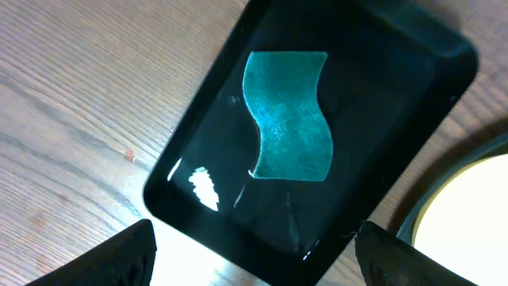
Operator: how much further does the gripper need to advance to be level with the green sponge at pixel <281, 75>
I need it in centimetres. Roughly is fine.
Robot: 16 cm
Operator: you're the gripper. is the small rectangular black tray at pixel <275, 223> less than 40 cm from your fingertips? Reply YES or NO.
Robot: YES
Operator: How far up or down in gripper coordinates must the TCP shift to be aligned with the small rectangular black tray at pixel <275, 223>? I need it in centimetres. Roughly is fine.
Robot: 13 cm down
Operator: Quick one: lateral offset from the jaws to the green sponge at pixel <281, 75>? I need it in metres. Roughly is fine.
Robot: 0.02 m right
